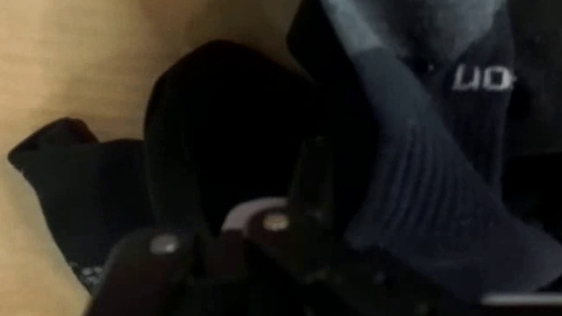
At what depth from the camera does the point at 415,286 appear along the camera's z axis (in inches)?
3.55

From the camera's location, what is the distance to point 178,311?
10.3cm

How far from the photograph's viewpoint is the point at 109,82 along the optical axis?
239 millimetres

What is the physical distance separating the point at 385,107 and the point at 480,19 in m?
0.036

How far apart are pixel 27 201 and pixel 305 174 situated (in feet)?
0.522

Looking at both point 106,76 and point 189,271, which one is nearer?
point 189,271

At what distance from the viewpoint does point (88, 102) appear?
0.243 m

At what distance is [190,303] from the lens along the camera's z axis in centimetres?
11.1

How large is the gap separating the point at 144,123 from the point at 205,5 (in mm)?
45

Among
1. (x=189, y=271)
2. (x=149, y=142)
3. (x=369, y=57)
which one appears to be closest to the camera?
(x=189, y=271)

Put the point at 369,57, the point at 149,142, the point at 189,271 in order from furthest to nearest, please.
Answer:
the point at 149,142
the point at 369,57
the point at 189,271

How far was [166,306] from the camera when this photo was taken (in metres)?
0.099

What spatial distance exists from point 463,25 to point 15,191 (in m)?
0.184

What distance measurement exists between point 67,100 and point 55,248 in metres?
0.063

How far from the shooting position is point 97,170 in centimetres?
23.3

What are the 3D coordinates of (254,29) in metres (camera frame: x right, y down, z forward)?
(-0.009, -0.046, 0.226)

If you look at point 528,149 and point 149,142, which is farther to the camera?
point 149,142

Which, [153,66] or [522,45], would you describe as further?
[153,66]

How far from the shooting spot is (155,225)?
23.5 centimetres

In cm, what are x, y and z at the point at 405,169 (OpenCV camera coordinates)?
(3.2, 0.3, 15.9)

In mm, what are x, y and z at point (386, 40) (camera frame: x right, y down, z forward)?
(27, -31, 160)

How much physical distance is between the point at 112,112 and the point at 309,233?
0.148 m

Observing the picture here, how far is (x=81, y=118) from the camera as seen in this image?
0.806 feet
